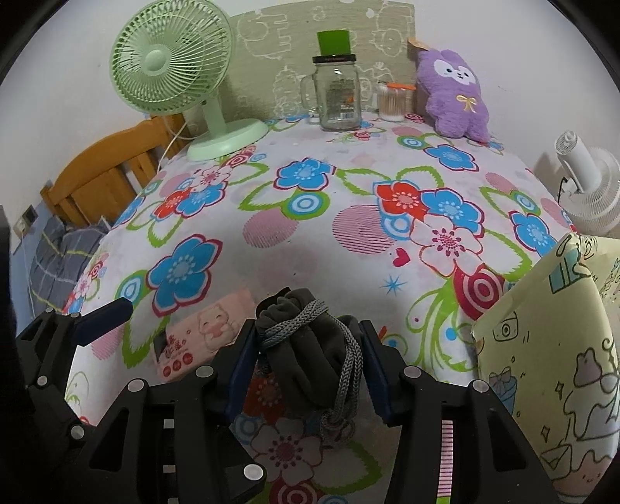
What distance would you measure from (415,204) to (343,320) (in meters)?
0.16

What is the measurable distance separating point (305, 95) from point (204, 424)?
554mm

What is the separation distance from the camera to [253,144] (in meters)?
0.37

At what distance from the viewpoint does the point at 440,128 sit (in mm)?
322

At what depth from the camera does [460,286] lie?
0.15 m

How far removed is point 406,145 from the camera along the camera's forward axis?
30.2cm

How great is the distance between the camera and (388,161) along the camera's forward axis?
0.27 metres

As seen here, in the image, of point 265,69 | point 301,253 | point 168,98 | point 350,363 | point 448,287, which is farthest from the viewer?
point 265,69

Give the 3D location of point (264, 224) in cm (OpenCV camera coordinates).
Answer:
(-4.1, -3.9, 22.3)

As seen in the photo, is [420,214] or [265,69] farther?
[265,69]

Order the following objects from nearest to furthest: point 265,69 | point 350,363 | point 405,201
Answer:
point 350,363, point 405,201, point 265,69

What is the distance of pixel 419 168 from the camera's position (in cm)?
25.7

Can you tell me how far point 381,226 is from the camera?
0.20 metres

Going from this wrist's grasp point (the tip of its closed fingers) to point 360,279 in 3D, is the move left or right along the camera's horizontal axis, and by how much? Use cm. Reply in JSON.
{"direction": "right", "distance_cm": 3.7}

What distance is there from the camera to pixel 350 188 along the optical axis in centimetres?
24.1

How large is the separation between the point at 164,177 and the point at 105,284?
24.2 centimetres

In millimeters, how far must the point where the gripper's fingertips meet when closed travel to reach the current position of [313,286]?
47

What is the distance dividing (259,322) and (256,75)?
0.53 meters

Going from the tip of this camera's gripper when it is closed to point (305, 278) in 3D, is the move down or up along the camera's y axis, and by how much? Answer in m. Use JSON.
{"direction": "up", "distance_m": 0.027}

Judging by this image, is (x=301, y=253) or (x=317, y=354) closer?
(x=317, y=354)

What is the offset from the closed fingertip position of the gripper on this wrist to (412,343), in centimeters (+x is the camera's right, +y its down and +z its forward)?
(6.4, 1.2, 0.4)

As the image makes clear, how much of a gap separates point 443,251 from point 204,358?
196mm

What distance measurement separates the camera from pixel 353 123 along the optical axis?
34.4 centimetres

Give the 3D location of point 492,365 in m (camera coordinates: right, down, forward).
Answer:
(0.097, 0.053, 0.090)

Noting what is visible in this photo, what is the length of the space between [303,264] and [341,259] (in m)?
0.03

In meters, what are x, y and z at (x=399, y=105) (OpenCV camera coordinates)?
(0.175, -0.307, 0.357)

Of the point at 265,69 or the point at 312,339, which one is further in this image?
the point at 265,69
